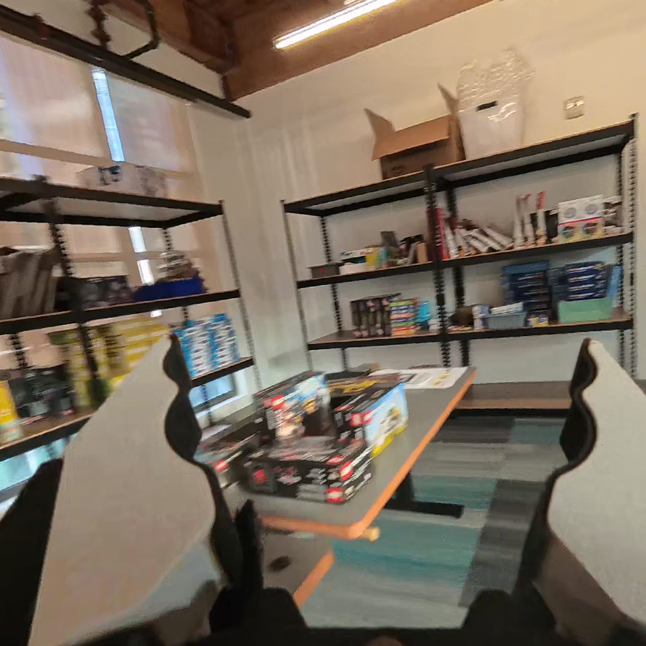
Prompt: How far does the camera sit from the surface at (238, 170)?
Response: About 441.2 cm.

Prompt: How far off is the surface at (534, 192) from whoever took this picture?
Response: About 316.3 cm.

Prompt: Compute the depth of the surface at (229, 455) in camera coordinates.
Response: About 109.2 cm.

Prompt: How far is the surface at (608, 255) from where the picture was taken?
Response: About 293.4 cm.

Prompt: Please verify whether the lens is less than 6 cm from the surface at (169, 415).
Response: No.

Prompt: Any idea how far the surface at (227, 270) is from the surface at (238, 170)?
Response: About 101.5 cm.

